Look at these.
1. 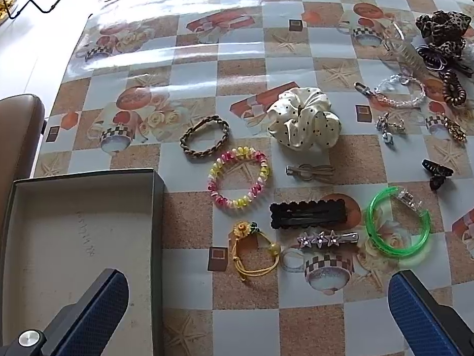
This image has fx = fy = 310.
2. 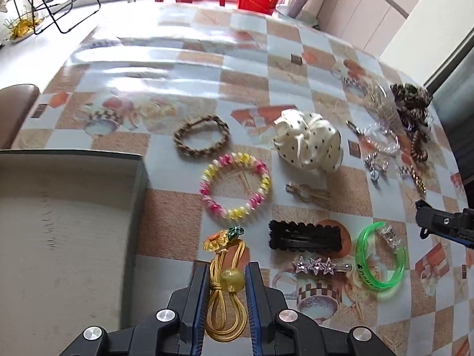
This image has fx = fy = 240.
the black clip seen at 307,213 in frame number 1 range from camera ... 0.330 meters
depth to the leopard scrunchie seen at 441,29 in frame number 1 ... 0.385 meters
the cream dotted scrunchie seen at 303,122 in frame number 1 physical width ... 0.075 meters
